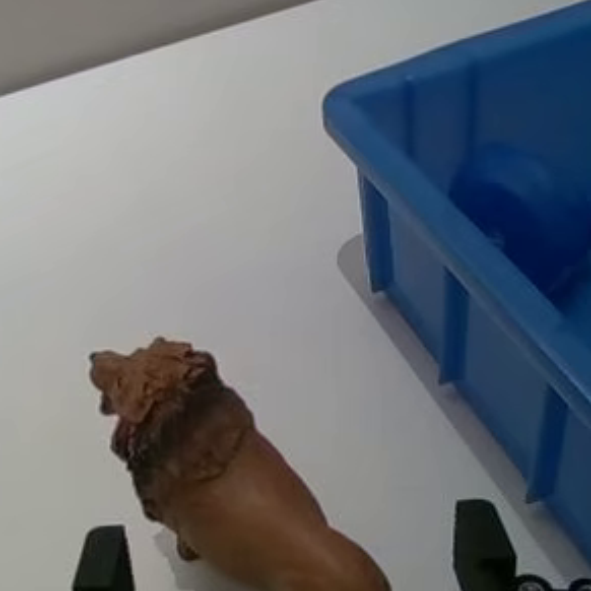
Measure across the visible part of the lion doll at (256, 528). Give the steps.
Actual size ≈ 2.5 cm
Endpoints: (210, 566), (307, 489)
Size in pixels = sqrt((307 - 210)^2 + (566 - 489)^2) = 124 px
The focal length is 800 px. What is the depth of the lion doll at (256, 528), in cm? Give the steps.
Depth = focal length * actual size / size in pixels = 800 * 2.5 / 124 = 16.1 cm
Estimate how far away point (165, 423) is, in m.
0.161
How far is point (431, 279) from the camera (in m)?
0.227
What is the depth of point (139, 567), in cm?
21.6
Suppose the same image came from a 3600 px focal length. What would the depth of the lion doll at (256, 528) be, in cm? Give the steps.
Depth = focal length * actual size / size in pixels = 3600 * 2.5 / 124 = 72.6 cm
